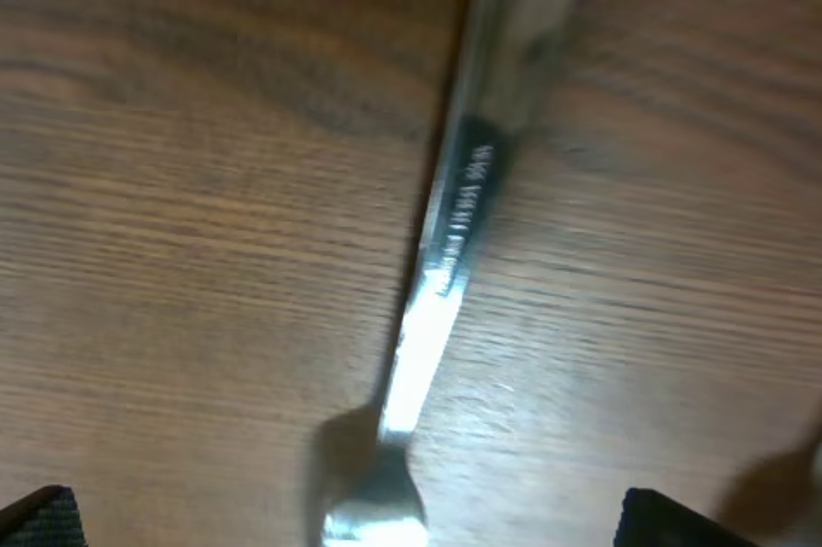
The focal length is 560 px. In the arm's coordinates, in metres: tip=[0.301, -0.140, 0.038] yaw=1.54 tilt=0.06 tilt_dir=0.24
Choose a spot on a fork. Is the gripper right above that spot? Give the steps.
Fork: at (372, 527)
Going straight down, the gripper lands at: (340, 365)
Gap right in the picture ≈ 0.010 m
Gap up in the picture ≈ -0.050 m
Picture right, in the arm's axes = (cos(yaw), sin(yaw)) = (cos(1.54), sin(1.54)) = (0.031, 1.000)
Picture up, in the arm's axes = (-sin(yaw), cos(yaw)) = (-1.000, 0.031)
Move = gap right × picture right + gap up × picture up = 0.010 × (0.031, 1.000) + (-0.050) × (-1.000, 0.031) = (0.050, 0.008) m
Target = tip + move = (0.301, -0.140) + (0.050, 0.008) = (0.351, -0.132) m
Length of the move = √(0.050² + 0.008²) = 0.051 m
Lined up (within 0.02 m)? 0.051 ≥ 0.02, so no
